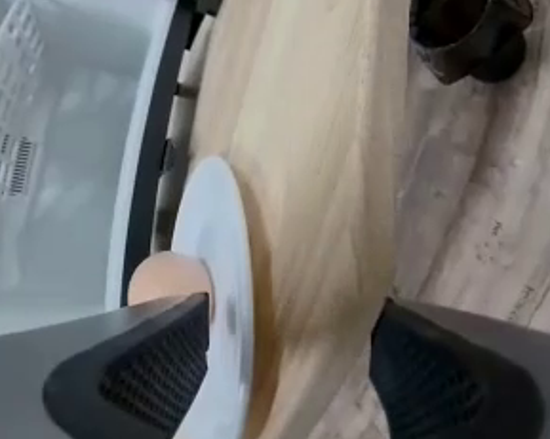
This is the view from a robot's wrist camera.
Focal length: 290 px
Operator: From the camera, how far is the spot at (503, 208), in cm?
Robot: 60.5 centimeters.
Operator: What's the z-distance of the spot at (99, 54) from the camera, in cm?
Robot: 33.7 centimeters.
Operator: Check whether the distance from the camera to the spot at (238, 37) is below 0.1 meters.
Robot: No.
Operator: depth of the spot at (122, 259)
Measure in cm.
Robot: 23.5 centimeters.
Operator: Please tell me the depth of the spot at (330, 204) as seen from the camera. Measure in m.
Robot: 0.080 meters.
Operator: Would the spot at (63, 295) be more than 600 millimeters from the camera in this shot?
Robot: No.
